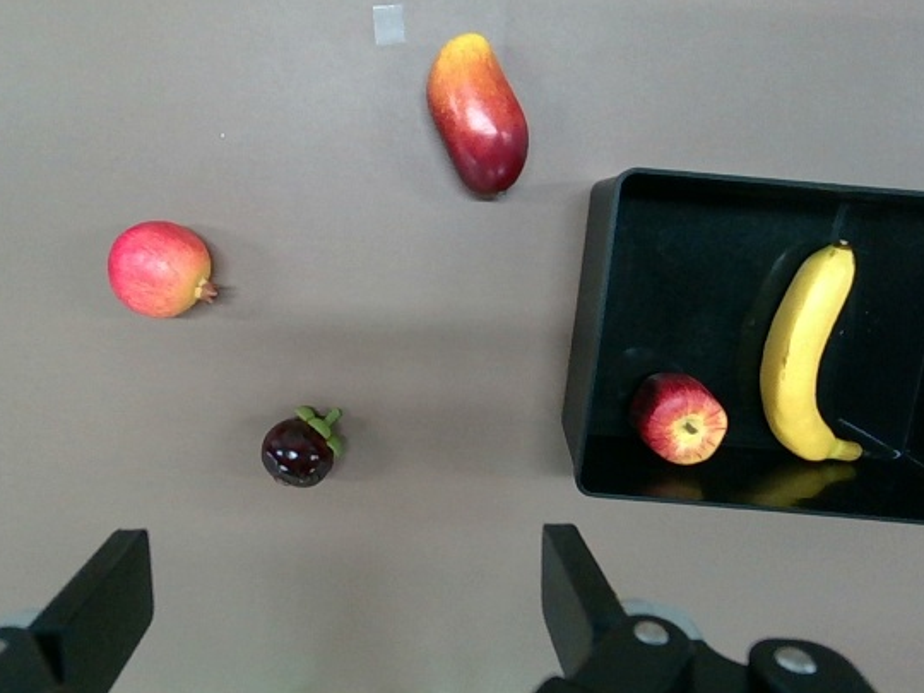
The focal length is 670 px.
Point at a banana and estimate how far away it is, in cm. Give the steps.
Pixel: (799, 334)
Edge pixels: (805, 260), (812, 458)
Apparent size = sqrt((812 - 805)^2 + (458 - 260)^2) = 198 px
Real size: about 16.6 cm
Distance from the camera = focal length * real size / apparent size = 670 * 16.6 / 198 = 56.2 cm
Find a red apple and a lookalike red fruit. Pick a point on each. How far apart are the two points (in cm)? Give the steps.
Red apple: pixel (678, 416), depth: about 51.8 cm
Lookalike red fruit: pixel (159, 262), depth: about 50.3 cm
Offset across the image: about 41.8 cm
Depth offset = 51.8 - 50.3 = 1.5 cm
Straight-line distance = sqrt(offset across the image^2 + depth offset^2) = sqrt(41.8^2 + 1.5^2) = 41.8 cm
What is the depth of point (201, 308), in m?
0.575
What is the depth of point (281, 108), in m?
0.540
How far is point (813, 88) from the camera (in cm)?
52.3
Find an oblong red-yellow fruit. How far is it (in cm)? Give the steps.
Pixel: (476, 112)
Edge pixels: (443, 47), (511, 183)
Apparent size = sqrt((511 - 443)^2 + (183 - 47)^2) = 152 px
Real size: about 11.3 cm
Distance from the camera = focal length * real size / apparent size = 670 * 11.3 / 152 = 49.8 cm
